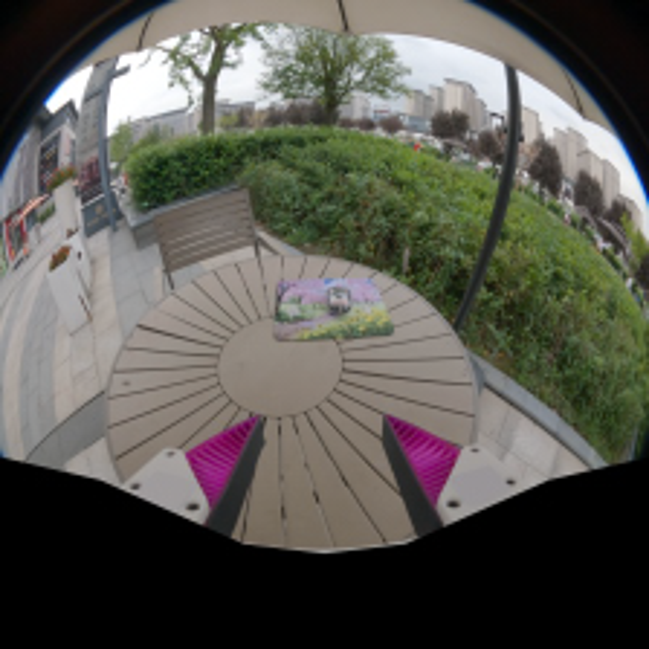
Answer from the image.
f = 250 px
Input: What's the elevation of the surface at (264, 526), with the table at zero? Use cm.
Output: Its height is 0 centimetres.
